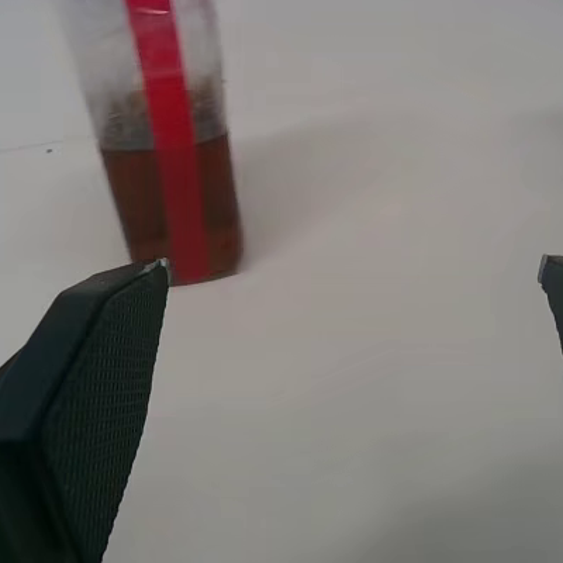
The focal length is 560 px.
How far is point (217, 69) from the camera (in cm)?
17.3
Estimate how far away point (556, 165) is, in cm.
27.0
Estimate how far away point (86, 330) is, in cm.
6.9
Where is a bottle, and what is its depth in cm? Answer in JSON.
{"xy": [149, 99], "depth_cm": 16.7}
